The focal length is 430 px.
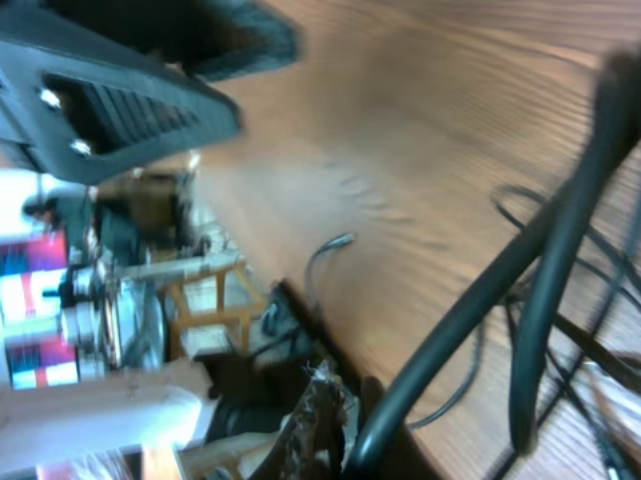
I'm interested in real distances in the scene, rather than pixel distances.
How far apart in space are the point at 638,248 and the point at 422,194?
0.572 ft

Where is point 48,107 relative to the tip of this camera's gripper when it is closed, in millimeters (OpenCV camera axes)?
(-102, -81, 63)

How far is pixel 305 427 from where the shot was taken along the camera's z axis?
70 mm

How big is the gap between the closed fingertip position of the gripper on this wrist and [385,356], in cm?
36.4

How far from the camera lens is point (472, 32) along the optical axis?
1.015 feet

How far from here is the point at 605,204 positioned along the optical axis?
244 millimetres

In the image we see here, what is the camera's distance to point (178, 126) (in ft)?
0.534

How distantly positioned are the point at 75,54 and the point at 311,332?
1.436ft

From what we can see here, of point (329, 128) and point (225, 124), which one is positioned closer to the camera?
point (225, 124)

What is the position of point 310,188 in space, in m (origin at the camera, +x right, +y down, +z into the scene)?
(-0.011, -0.063, 0.532)

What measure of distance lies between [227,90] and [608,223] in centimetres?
62.6

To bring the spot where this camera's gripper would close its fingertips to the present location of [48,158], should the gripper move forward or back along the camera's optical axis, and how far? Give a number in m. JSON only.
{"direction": "forward", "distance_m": 0.082}

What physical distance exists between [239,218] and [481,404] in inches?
19.95

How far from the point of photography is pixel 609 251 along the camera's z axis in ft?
0.802

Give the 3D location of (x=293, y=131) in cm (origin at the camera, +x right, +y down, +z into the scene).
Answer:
(-3.3, -13.8, 55.2)

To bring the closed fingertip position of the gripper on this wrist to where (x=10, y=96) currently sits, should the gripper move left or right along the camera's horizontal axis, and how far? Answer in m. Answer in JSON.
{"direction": "left", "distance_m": 0.115}

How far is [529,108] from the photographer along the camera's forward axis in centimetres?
27.8

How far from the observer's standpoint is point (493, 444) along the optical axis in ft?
1.104

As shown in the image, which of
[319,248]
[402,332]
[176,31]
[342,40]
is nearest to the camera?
[176,31]

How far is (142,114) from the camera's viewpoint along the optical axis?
16.0 centimetres

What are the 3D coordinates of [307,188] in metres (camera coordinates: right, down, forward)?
(-0.014, -0.063, 0.538)

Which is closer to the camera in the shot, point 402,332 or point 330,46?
point 402,332

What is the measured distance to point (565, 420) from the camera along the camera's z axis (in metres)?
0.281

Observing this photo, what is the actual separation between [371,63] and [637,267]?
0.944 ft

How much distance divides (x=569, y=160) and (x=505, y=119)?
0.056 metres

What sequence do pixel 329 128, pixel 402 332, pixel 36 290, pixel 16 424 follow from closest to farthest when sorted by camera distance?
pixel 16 424 → pixel 402 332 → pixel 329 128 → pixel 36 290
